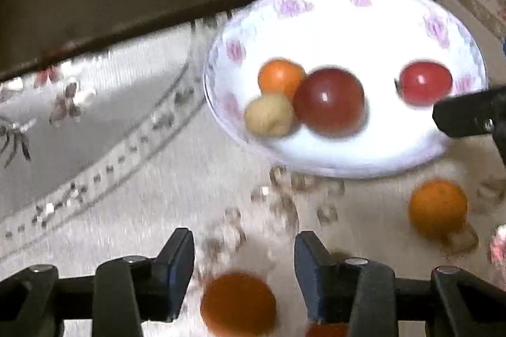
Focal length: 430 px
[request] the red fruit at pixel (330, 96) broader than 2.5 centimeters
Return a boolean.
[reply] True
[request] I want to know how far the small red tomato at pixel (422, 83) is from the camera. (in centimeters)
[reply] Roughly 23.5 centimeters
[request] Can you tell me which is farther away, the white floral plate or the red fruit at pixel (330, 96)?
[reply] The white floral plate
